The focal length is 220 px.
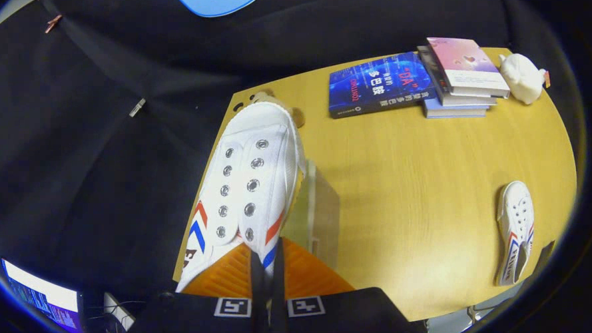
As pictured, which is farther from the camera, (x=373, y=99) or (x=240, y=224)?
(x=373, y=99)

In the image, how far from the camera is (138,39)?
552 millimetres

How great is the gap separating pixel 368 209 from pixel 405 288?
0.630 feet

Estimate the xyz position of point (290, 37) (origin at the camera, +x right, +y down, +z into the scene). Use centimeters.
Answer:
(-0.4, -49.3, 61.4)

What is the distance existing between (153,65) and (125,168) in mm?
526

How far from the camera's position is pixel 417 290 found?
0.881 feet

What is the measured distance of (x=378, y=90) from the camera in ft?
1.533

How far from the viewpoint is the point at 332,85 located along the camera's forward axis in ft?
1.841

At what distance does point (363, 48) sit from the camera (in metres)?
0.628

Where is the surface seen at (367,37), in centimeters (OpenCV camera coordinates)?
(25.8, -48.2, 58.2)

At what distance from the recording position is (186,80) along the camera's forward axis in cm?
80.3

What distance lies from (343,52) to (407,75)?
317 mm

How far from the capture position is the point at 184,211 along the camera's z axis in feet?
3.086

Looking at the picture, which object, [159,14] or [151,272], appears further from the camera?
[151,272]

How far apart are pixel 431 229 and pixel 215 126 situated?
1053mm

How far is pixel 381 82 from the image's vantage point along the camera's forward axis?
0.472 metres

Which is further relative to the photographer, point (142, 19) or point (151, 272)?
point (151, 272)

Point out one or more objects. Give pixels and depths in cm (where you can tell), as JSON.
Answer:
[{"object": "small white figurine", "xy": [523, 78]}, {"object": "blue book", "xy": [379, 83], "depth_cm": 47.5}]
